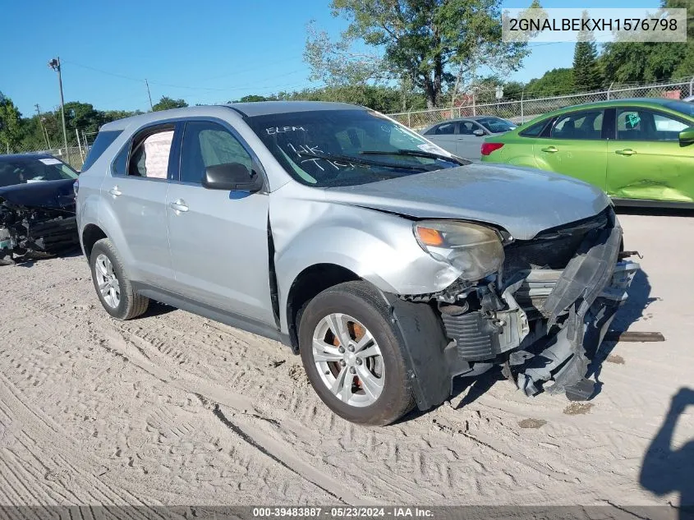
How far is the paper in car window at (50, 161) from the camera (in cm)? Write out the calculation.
Endpoints: (40, 161), (61, 161)
Actual size ≈ 37.4 cm
Apparent size = 61 - 40 = 21 px
Focal length ≈ 590 px
Distance from the camera = focal length × actual size / apparent size = 590 × 37.4 / 21 = 1050.8 cm
